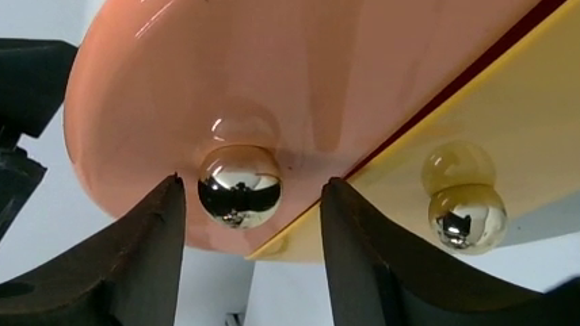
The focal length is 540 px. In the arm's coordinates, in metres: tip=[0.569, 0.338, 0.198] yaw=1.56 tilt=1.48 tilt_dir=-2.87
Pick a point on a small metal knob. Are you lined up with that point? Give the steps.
Small metal knob: pixel (240, 176)
Going straight down, the gripper lands at: (385, 197)
Gap right in the picture ≈ 0.015 m (measured parallel to the ground, though from here the point appears left of the landing spot)
Gap up in the picture ≈ -0.003 m
Picture right, in the arm's axes = (cos(yaw), sin(yaw)) = (cos(1.56), sin(1.56)) = (0.011, 1.000)
Picture up, in the arm's axes = (-sin(yaw), cos(yaw)) = (-1.000, 0.011)
Move = gap right · picture right + gap up · picture up = 0.015 · (0.011, 1.000) + (-0.003) · (-1.000, 0.011) = (0.003, 0.015) m
Target = tip + move = (0.569, 0.338) + (0.003, 0.015) = (0.572, 0.353) m
Length of the move = √(0.003² + 0.015²) = 0.015 m
Lined up (within 0.02 m)? 0.015 < 0.02, so yes
